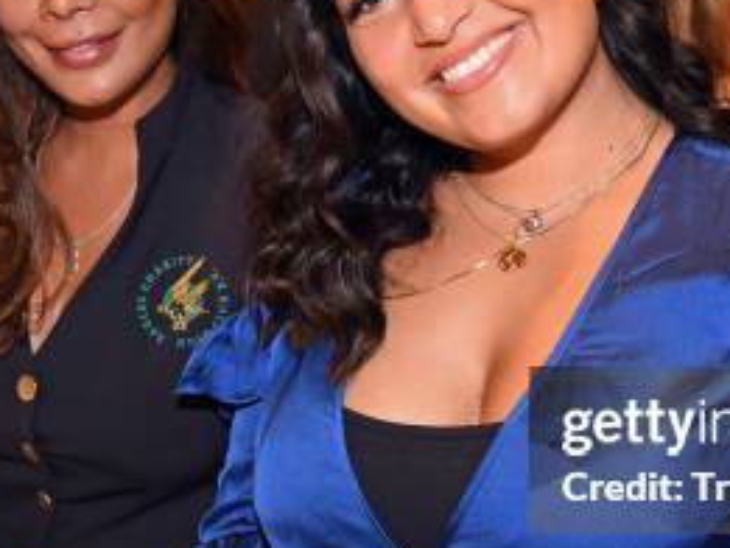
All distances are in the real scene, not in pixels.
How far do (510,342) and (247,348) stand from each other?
35 centimetres

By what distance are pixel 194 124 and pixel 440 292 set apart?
608 mm

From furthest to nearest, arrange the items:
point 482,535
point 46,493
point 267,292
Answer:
point 46,493, point 267,292, point 482,535

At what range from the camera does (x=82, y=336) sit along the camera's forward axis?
1899 millimetres

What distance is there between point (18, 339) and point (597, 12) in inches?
36.3

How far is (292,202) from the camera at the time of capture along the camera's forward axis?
171cm

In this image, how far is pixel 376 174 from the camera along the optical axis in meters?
1.70

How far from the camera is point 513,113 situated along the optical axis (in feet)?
4.63

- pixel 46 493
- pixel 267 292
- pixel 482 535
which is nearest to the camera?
pixel 482 535

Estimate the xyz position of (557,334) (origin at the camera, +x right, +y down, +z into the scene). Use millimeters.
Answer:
(191, 59, 1397)

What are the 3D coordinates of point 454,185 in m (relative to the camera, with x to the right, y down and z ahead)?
(0.11, -0.10, 1.68)

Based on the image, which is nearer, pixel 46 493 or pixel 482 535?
pixel 482 535

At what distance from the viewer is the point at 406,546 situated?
1.40 m

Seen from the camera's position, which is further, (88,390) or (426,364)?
(88,390)

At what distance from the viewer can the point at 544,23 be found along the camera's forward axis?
1.42 metres

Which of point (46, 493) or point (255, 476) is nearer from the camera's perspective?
point (255, 476)

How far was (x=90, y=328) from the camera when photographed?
1.90 metres

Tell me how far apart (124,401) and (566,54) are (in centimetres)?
79

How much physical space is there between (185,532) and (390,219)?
554 mm

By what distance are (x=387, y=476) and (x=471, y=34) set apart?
1.46ft

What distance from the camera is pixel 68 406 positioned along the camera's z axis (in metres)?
1.89

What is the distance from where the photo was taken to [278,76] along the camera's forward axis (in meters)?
1.77

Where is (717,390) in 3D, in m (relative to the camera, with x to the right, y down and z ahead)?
(0.33, 0.11, 1.30)
